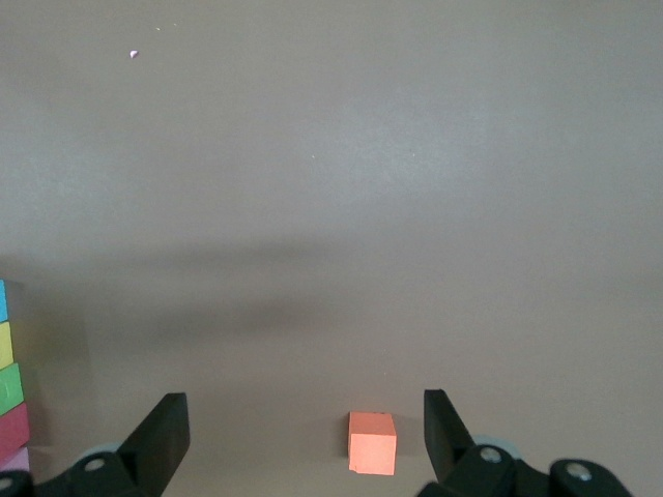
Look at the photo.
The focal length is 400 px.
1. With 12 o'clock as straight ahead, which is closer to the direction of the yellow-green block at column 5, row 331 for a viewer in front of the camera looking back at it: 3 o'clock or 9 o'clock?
3 o'clock
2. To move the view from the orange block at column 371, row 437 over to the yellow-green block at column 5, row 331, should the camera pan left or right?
left
